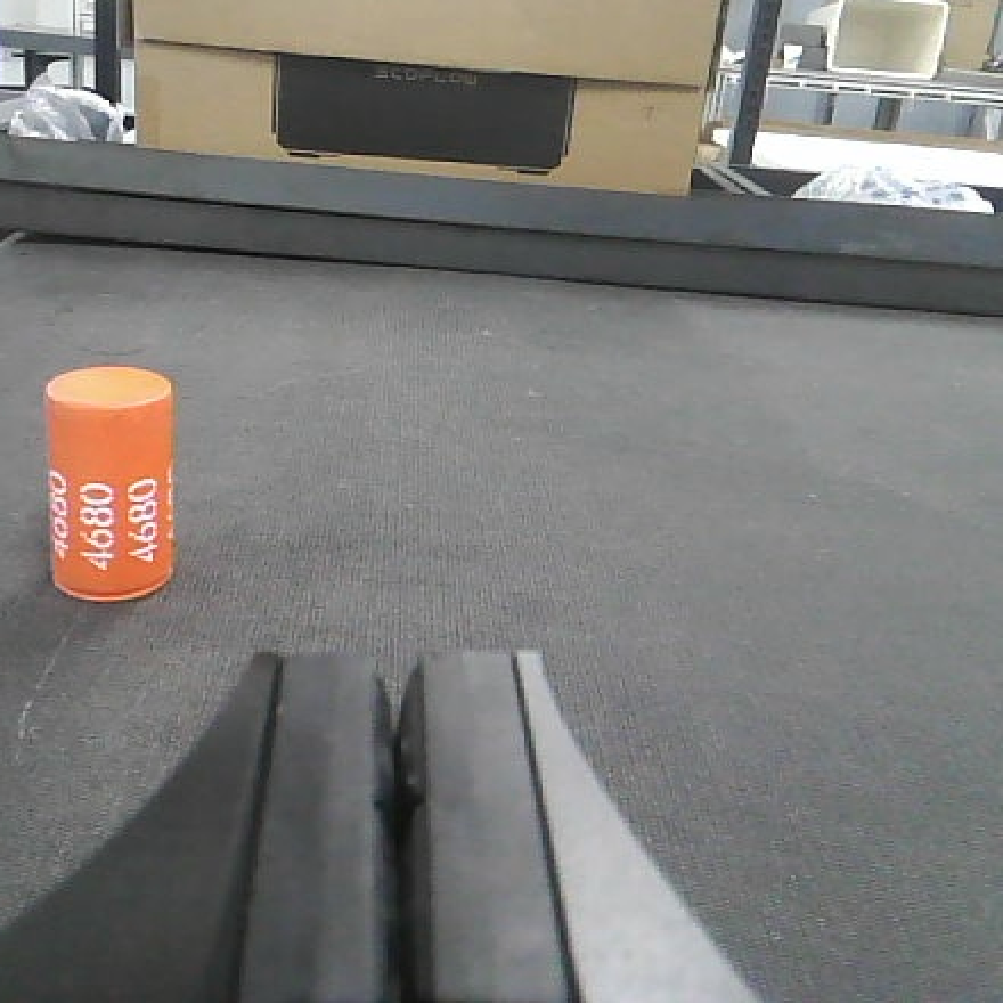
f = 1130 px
Is the 0.03 m finger gap too small to fit the plain orange cylinder? True or false?

True

If the camera stays put, does the plain orange cylinder need to go right or left to end up horizontally centred?

Right

